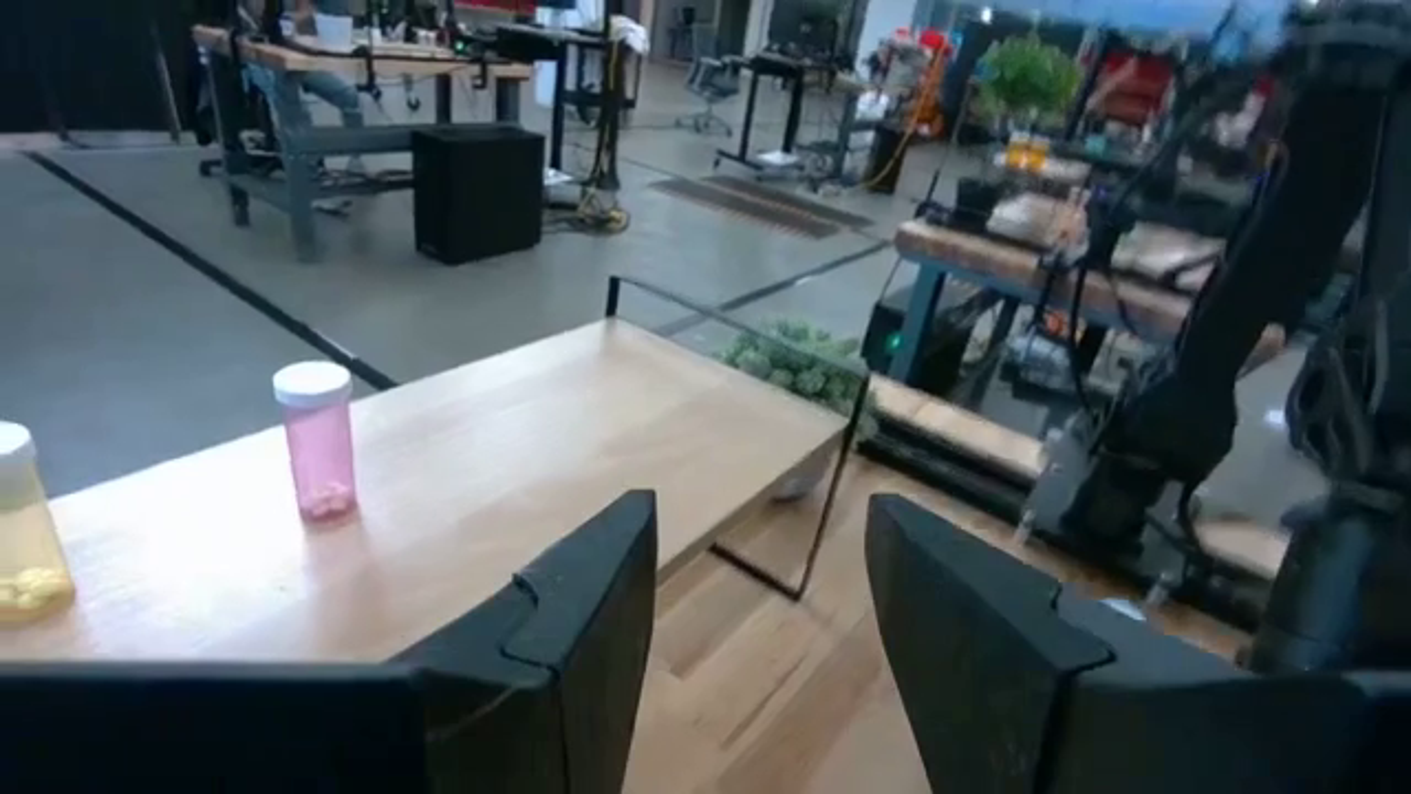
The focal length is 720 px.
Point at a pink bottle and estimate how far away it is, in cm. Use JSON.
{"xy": [311, 384], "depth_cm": 26.8}
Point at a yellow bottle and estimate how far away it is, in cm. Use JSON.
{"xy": [36, 585], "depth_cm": 23.1}
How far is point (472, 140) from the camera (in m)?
3.199
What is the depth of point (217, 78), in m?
3.280
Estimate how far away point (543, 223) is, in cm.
404.2
